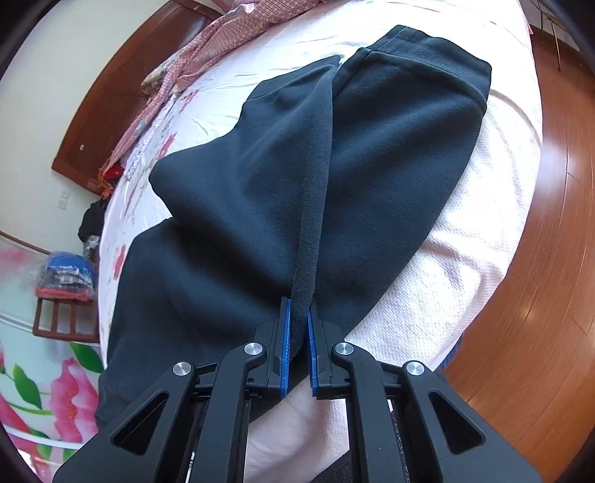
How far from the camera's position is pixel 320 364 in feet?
0.23

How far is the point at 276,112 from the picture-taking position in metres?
0.17

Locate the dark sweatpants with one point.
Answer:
(283, 193)

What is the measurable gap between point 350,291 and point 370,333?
0.03 metres

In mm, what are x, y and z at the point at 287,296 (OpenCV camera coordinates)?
(-5, 24, 117)

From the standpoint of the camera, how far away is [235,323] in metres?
0.12

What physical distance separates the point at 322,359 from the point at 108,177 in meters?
1.52

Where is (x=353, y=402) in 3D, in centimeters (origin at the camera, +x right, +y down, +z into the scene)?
(1.6, 4.4, 5.4)

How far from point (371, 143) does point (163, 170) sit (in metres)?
0.15

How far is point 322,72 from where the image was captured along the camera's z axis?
15.0 centimetres

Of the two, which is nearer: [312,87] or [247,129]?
[312,87]

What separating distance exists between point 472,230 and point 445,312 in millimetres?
47

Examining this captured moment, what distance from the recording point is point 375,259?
0.362 ft

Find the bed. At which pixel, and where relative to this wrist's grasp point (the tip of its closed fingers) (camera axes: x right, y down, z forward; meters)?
(465, 260), offset (0.086, -0.030, -0.033)

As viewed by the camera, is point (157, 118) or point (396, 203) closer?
point (396, 203)

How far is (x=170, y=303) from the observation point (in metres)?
0.15

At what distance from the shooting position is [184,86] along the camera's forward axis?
669 millimetres

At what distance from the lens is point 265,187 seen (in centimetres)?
13.8

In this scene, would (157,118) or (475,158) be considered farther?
(157,118)
